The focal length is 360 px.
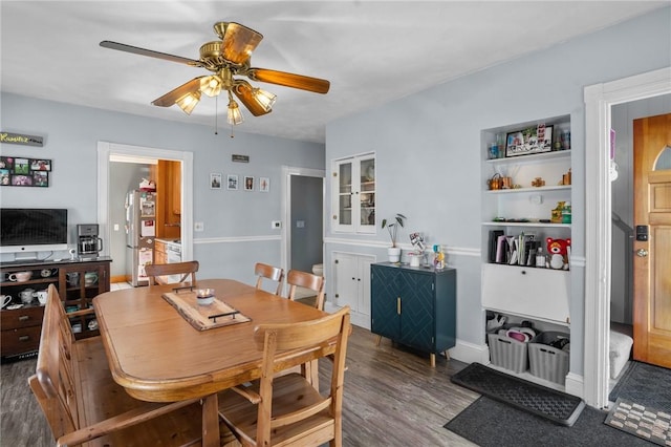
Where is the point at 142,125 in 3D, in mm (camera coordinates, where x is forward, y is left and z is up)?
(4336, 2342, 1187)

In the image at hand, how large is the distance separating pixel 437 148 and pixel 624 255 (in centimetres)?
229

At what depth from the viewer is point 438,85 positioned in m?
3.40

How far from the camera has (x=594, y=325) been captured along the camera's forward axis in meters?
2.46

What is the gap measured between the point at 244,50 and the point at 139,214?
17.1 ft

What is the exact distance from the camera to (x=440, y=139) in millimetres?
3420

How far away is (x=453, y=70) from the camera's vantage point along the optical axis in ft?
10.1

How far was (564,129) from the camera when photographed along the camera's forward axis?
2.90 meters

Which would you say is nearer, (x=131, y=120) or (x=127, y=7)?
(x=127, y=7)

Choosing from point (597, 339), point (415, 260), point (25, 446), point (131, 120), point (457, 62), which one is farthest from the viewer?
point (131, 120)

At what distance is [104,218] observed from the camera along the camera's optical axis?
4.04 meters

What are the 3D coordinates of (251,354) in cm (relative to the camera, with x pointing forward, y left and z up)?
(146, 34, -53)

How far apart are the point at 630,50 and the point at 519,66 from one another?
71 centimetres

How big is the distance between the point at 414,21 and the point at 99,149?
12.0 ft

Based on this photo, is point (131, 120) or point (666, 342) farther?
point (131, 120)

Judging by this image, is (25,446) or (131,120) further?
(131,120)

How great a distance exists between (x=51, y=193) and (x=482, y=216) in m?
4.33

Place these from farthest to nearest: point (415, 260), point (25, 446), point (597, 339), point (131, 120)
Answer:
1. point (131, 120)
2. point (415, 260)
3. point (597, 339)
4. point (25, 446)

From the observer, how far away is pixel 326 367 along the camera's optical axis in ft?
10.4

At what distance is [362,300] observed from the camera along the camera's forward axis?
4316 mm

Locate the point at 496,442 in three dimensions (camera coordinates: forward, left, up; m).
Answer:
(2.11, -0.95, -1.29)

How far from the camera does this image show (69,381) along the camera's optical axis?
5.16 feet

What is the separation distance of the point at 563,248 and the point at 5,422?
411 centimetres
